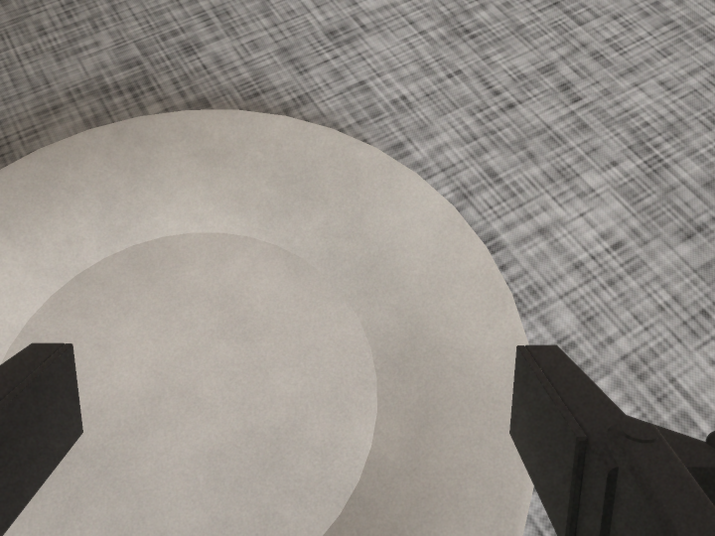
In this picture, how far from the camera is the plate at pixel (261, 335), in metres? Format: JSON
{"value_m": 0.219}
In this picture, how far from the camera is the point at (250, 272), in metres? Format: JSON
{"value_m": 0.232}
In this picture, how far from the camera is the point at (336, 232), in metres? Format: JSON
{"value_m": 0.234}
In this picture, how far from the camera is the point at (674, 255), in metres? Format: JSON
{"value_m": 0.238}
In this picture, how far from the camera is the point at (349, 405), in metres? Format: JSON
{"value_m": 0.206}
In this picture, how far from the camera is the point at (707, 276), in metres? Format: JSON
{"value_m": 0.233}
